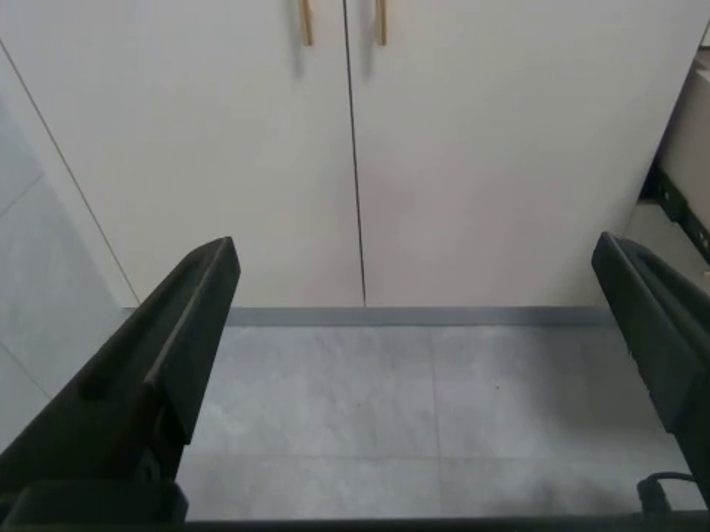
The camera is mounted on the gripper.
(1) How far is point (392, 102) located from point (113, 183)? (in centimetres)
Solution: 42.4 cm
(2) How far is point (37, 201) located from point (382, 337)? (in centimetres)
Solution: 62.3 cm
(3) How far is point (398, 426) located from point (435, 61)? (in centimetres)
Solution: 59.0 cm
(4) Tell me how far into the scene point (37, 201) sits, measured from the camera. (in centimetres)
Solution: 69.7 cm
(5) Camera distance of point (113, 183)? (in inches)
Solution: 28.4 in
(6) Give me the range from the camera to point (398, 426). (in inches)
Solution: 33.0 in
